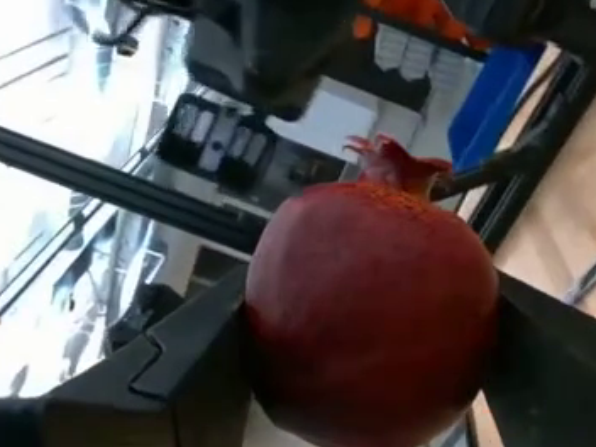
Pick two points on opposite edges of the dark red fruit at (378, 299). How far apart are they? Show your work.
Physical span ≈ 4.0 cm
Opposite edges: (250, 263), (494, 333)
Apparent span = √((494 - 250)² + (333 - 263)²) = 254 px
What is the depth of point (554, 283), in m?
0.49
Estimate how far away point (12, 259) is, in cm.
390.8
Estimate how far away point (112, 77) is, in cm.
442.9
